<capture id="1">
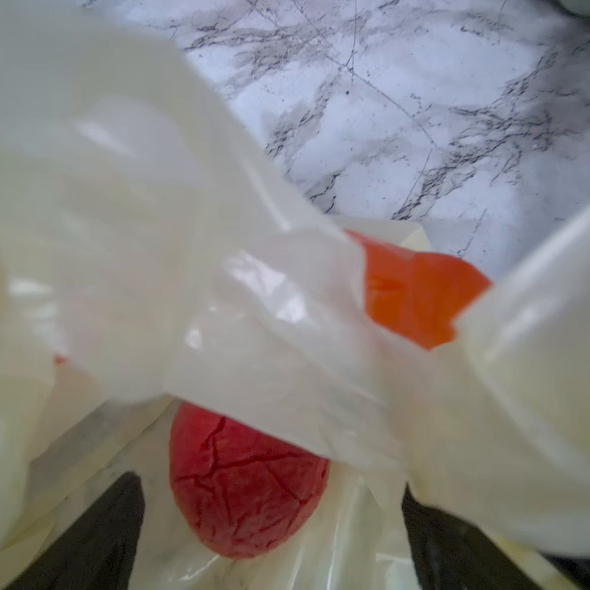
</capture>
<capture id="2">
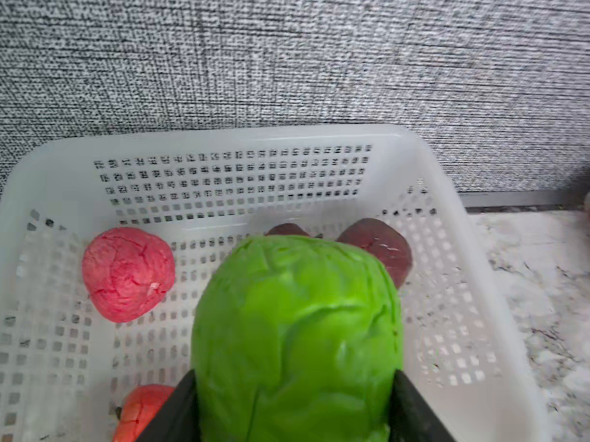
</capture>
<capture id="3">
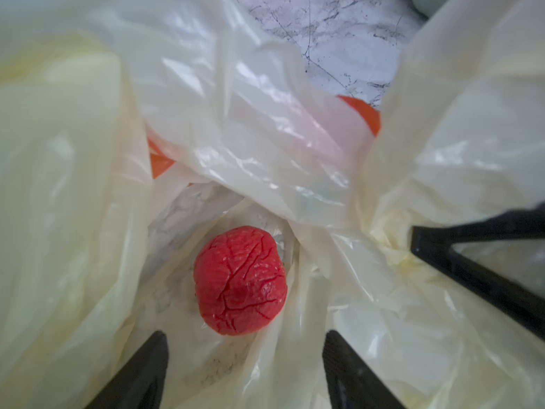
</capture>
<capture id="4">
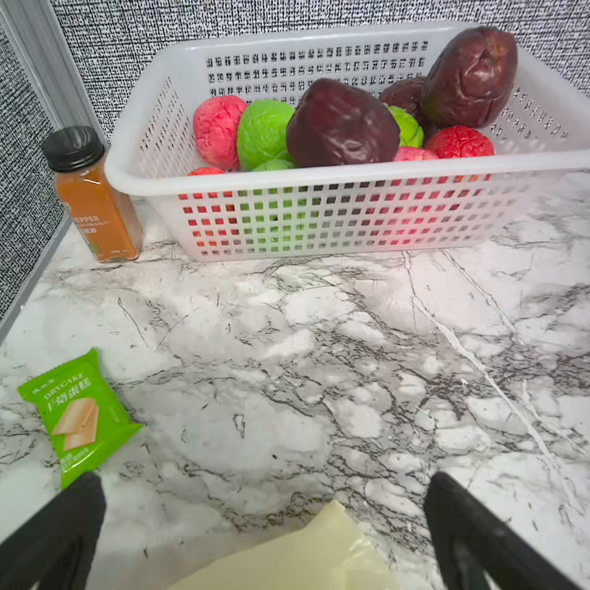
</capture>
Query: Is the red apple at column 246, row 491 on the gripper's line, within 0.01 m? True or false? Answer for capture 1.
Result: false
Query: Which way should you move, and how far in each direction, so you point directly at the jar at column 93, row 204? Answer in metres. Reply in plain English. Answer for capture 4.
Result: Move 0.133 m to the left and 0.032 m up to align with the jar at column 93, row 204.
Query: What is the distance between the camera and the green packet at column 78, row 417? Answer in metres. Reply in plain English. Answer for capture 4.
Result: Depth: 0.215 m.
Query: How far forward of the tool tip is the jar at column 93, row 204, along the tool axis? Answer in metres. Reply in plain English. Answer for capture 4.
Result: About 0.210 m along the axis.
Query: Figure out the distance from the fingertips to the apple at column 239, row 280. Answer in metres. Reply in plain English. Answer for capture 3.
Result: About 0.046 m.
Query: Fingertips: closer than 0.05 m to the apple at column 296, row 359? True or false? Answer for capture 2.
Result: true
